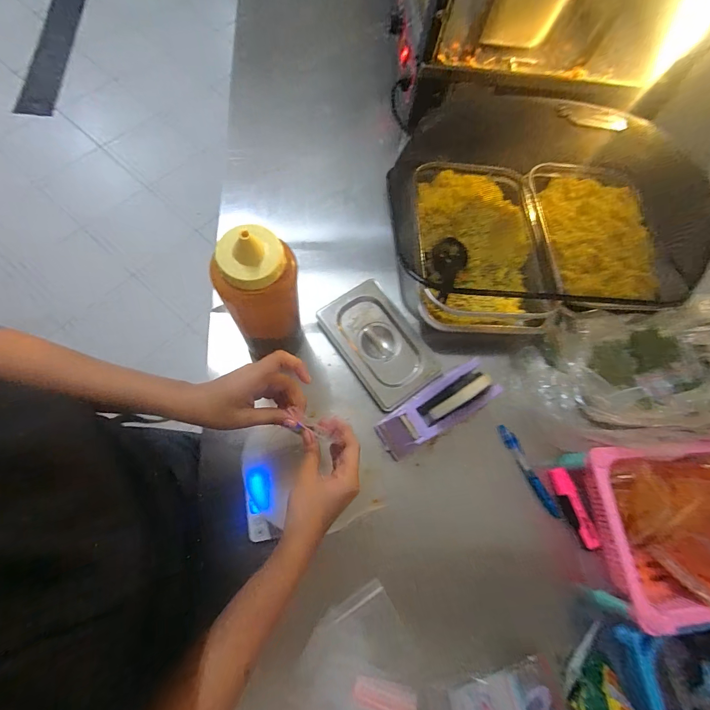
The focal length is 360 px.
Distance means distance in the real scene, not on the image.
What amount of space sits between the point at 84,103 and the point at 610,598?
2.376 meters

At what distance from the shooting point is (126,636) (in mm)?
307

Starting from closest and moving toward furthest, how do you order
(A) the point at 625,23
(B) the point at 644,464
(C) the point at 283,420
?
(C) the point at 283,420, (B) the point at 644,464, (A) the point at 625,23

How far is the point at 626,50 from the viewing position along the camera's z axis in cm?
55.8

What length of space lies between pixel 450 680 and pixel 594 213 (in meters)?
0.684

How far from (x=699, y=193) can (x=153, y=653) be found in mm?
864

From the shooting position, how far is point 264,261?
31.1 centimetres

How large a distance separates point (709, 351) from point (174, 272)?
174.0cm

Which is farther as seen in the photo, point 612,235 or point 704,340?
point 612,235

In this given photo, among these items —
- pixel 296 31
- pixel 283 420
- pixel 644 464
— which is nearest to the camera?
pixel 283 420

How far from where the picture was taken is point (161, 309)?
1542mm

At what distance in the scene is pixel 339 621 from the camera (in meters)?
0.404

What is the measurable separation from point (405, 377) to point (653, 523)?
0.343 m

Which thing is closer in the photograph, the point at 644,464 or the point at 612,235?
the point at 644,464

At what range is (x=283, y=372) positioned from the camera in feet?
1.129

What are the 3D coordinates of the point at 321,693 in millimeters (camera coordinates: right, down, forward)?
(-36, 358, 377)

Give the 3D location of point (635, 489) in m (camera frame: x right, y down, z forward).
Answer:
(0.356, 0.171, 0.453)

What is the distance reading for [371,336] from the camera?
0.522 meters

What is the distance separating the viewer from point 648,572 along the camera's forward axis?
0.460 meters

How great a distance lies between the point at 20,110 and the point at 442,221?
6.627 ft

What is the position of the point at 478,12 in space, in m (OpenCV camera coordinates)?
(0.182, -0.502, 0.525)

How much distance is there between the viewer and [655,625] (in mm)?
386

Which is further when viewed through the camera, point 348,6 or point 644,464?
point 348,6
